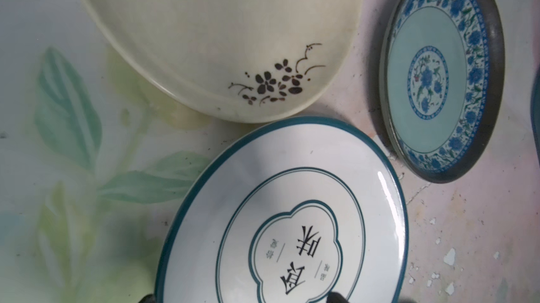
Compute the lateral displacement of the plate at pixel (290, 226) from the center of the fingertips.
32 millimeters to the right.
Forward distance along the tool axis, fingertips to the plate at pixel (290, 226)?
51 millimeters.
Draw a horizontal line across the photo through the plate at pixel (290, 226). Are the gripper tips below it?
Yes.
